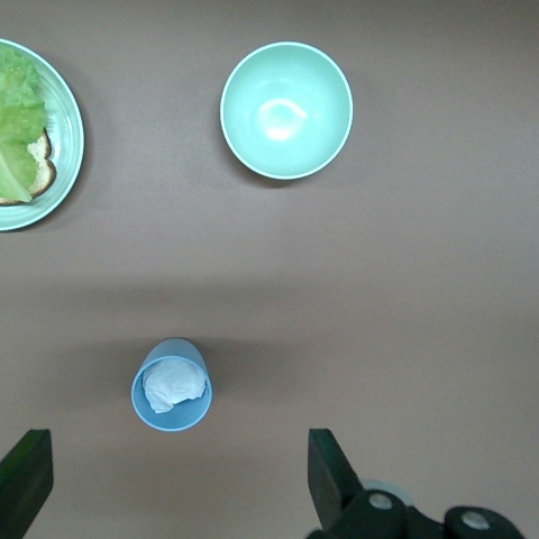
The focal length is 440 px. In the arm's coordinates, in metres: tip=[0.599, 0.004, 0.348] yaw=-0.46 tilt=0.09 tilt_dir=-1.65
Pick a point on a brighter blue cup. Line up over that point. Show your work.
Brighter blue cup: at (186, 412)
Where the gripper would land: (190, 276)
Gap right in the picture ≈ -0.008 m
Gap up in the picture ≈ -0.133 m
Picture right, in the arm's axes = (cos(yaw), sin(yaw)) = (cos(-0.46), sin(-0.46)) = (0.896, -0.444)
Picture up, in the arm's axes = (-sin(yaw), cos(yaw)) = (0.444, 0.896)
Move = gap right * picture right + gap up * picture up = -0.008 * (0.896, -0.444) + (-0.133) * (0.444, 0.896) = (-0.066, -0.116) m
Target = tip + move = (0.599, 0.004) + (-0.066, -0.116) = (0.533, -0.112) m
Distance to move = sqrt((-0.066)^2 + (-0.116)^2) = 0.133 m
Lined up before the move (within 0.02 m)? 0.133 >= 0.02, so no
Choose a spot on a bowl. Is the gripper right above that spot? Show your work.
Bowl: at (286, 101)
Where the gripper would land: (190, 276)
Gap right in the picture ≈ 0.112 m
Gap up in the picture ≈ 0.193 m
Picture right, in the arm's axes = (cos(yaw), sin(yaw)) = (cos(-0.46), sin(-0.46)) = (0.896, -0.444)
Picture up, in the arm's axes = (-sin(yaw), cos(yaw)) = (0.444, 0.896)
Move = gap right * picture right + gap up * picture up = 0.112 * (0.896, -0.444) + 0.193 * (0.444, 0.896) = (0.186, 0.123) m
Target = tip + move = (0.599, 0.004) + (0.186, 0.123) = (0.785, 0.127) m
Distance to move = sqrt(0.186^2 + 0.123^2) = 0.223 m
Lined up (within 0.02 m)? 0.223 >= 0.02, so no
